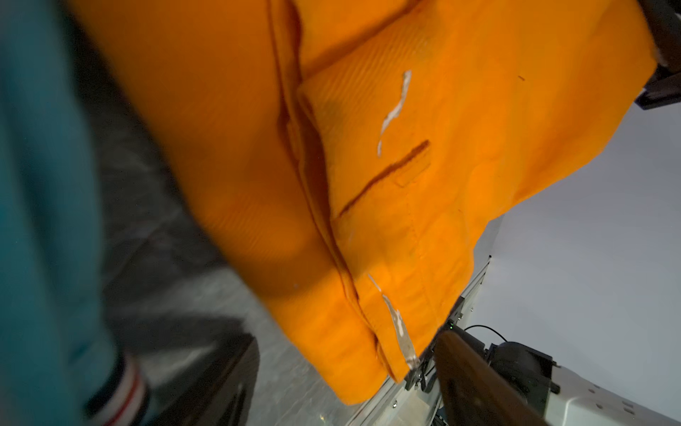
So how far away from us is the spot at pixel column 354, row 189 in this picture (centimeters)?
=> Around 8.2 centimeters.
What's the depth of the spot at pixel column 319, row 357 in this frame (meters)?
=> Around 0.117 meters.
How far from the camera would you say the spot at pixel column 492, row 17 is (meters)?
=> Around 0.095 meters.
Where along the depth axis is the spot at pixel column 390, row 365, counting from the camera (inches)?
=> Around 6.2 inches.
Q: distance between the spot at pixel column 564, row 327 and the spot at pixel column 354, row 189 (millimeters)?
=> Around 691 millimeters.
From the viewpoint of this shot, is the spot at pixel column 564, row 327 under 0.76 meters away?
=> Yep.
